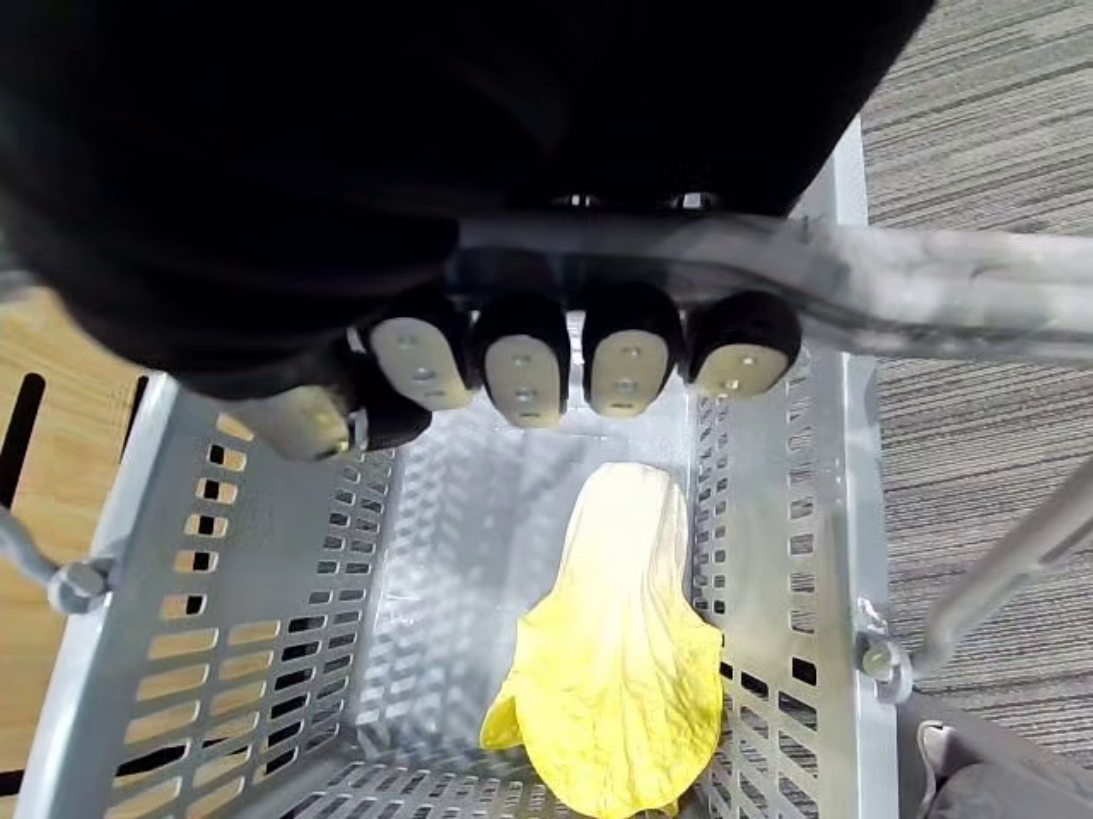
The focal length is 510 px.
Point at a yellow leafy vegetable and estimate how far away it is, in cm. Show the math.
Pixel: (608, 695)
Endpoints: (533, 610), (719, 677)
Size in the image = sqrt((719 - 533)**2 + (677 - 610)**2) = 198 px
Real size ~ 11.0 cm
Distance from the camera = focal length * real size / size in the image = 510 * 11.0 / 198 = 28.3 cm
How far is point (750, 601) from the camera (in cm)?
23.3
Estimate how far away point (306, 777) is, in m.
0.270
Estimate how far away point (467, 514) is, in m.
0.357
